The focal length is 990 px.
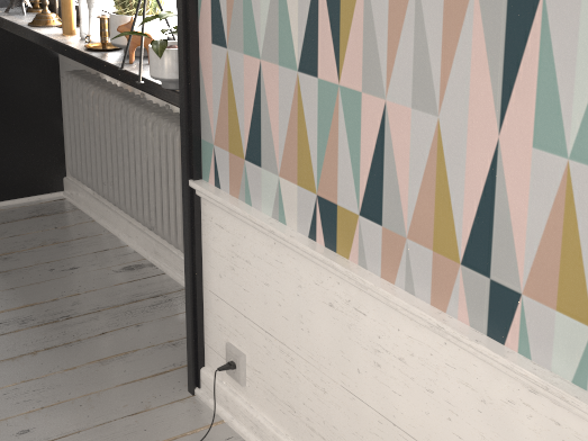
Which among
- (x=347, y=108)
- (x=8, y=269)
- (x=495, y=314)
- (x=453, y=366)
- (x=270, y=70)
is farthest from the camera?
(x=8, y=269)

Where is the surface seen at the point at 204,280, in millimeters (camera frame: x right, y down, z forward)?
(-227, 152, 2603)

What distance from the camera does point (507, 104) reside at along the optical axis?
5.05 ft

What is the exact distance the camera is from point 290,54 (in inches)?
81.1

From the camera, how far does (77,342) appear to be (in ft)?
9.87

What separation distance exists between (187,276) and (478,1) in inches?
51.1

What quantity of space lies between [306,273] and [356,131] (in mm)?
392

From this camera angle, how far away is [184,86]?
243 cm

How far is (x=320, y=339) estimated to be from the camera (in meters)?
2.15

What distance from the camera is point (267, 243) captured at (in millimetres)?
2282

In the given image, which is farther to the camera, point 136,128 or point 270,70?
point 136,128

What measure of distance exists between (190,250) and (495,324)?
1.10 metres

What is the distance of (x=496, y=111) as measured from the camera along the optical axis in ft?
5.13

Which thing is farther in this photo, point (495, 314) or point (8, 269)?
point (8, 269)

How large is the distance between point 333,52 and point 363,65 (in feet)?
0.33

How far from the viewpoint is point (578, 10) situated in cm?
138

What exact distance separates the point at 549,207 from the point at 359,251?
55 centimetres

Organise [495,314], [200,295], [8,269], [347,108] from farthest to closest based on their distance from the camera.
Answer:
[8,269] > [200,295] > [347,108] > [495,314]

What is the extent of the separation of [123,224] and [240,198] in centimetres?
150

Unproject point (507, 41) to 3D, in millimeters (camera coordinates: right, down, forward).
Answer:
(332, -279, 1511)

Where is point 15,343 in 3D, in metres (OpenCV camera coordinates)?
(-0.80, 0.35, 3.01)

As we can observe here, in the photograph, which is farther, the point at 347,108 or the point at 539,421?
the point at 347,108

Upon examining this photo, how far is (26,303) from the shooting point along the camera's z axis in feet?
10.7
